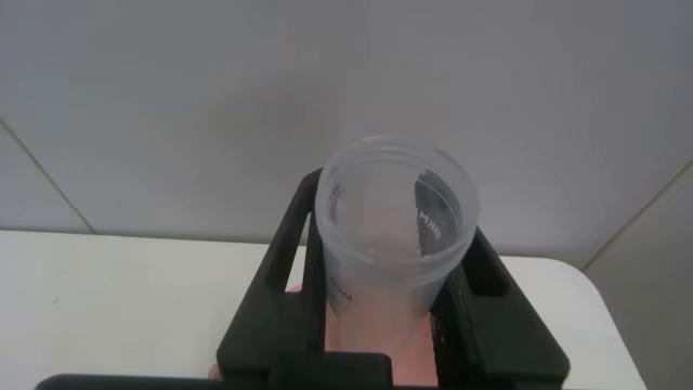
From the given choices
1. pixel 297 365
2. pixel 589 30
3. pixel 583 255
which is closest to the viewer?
pixel 297 365

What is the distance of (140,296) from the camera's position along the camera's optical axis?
0.238 metres

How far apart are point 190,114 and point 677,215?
0.321 meters

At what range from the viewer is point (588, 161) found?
20.8 centimetres

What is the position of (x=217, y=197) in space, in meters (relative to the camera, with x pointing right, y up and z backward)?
(-0.087, 0.001, -0.241)

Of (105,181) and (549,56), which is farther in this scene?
(105,181)

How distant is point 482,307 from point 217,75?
158 millimetres

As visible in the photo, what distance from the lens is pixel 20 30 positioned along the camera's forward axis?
159 millimetres

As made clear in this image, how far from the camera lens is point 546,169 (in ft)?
0.701

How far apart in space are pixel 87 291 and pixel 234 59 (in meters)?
0.195

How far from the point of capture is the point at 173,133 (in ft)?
0.659

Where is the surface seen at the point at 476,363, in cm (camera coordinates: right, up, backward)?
(2.5, -3.1, -6.5)

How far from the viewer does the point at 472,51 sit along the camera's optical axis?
16.1 cm

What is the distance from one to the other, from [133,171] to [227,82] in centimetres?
10.1

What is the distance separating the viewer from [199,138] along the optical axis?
20.2 centimetres

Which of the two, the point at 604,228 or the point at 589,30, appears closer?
the point at 589,30

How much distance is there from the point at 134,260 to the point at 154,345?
0.230 ft

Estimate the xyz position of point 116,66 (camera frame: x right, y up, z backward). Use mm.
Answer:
(-111, 65, -170)

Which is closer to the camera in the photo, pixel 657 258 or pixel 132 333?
pixel 132 333

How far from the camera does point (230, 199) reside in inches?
9.49

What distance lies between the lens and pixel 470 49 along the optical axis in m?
0.160

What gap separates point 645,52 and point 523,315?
16.0cm

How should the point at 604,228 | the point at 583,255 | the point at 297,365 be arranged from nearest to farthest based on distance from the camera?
the point at 297,365, the point at 604,228, the point at 583,255
